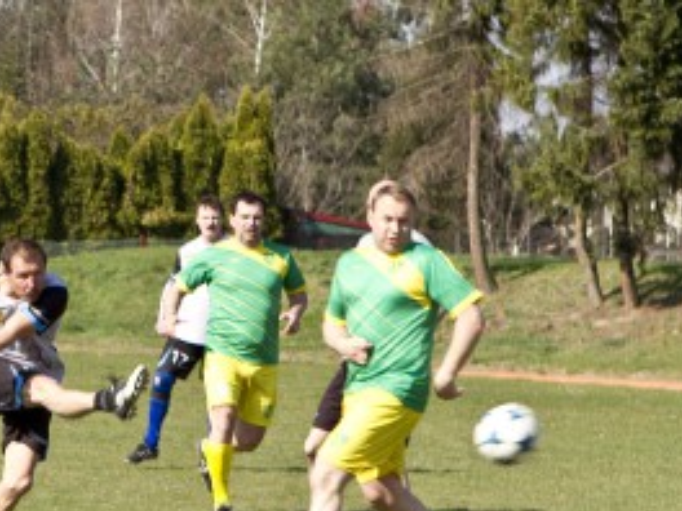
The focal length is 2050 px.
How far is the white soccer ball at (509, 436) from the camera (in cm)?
971.1
